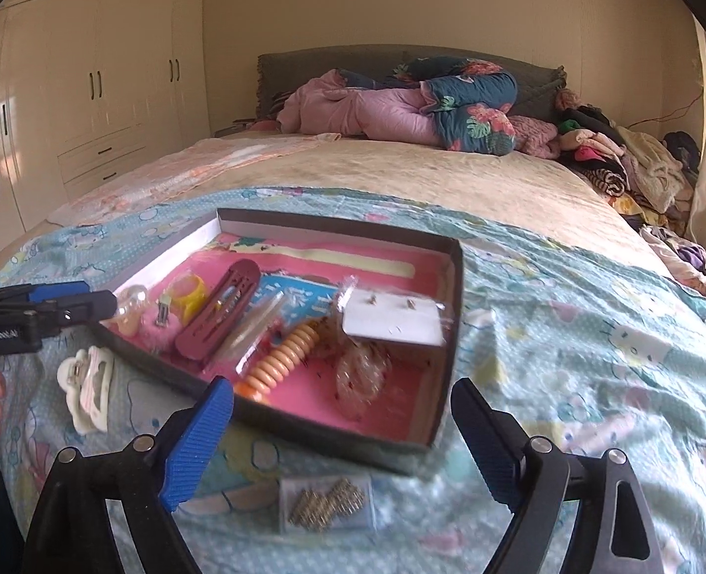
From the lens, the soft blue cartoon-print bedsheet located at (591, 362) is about 18.9 cm away.
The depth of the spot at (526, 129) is 122.4 cm.
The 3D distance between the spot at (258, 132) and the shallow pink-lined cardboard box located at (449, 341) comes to 177.3 cm.
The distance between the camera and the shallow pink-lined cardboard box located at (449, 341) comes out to 18.3 cm.
